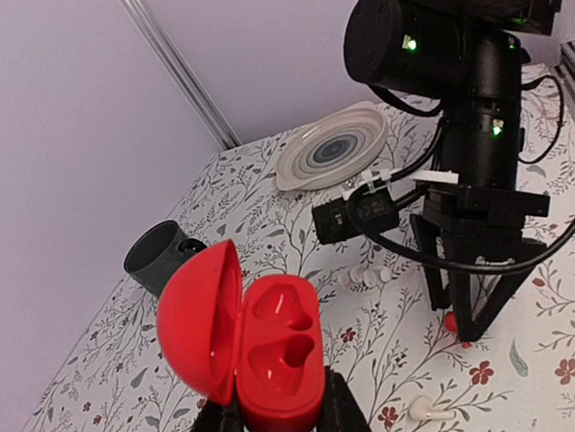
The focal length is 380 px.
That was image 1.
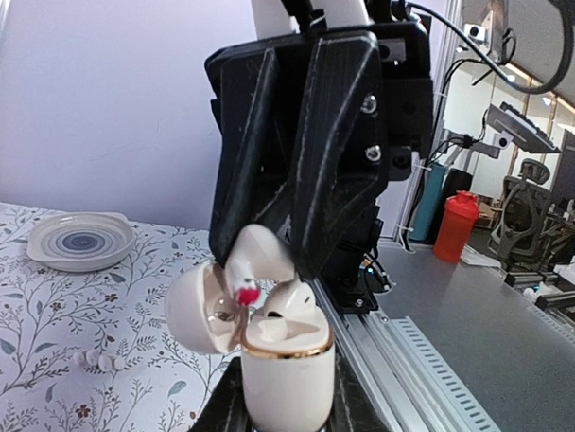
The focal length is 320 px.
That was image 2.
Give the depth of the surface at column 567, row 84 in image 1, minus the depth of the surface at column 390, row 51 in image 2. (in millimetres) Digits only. 289
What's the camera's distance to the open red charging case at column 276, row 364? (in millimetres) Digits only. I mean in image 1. 89
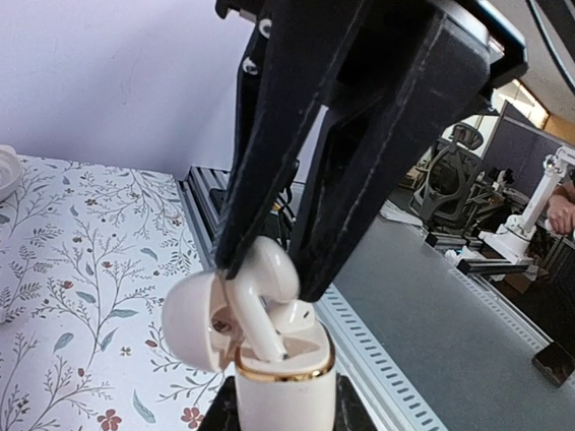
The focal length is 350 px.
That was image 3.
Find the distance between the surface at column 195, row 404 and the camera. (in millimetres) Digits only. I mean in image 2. 254
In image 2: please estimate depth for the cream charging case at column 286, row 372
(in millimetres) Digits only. 60
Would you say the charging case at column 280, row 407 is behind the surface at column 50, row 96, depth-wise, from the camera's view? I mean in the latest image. No
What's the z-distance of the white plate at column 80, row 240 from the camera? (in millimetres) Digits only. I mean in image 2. 455
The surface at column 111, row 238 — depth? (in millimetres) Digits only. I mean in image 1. 623
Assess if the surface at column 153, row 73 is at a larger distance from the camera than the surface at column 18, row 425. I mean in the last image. Yes
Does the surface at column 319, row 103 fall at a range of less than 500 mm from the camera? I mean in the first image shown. No
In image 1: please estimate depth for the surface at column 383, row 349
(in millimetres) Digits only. 288
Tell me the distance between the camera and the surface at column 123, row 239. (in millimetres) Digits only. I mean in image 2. 492
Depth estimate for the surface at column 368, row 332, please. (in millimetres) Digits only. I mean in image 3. 395
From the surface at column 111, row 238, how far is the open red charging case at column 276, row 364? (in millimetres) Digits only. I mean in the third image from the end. 618
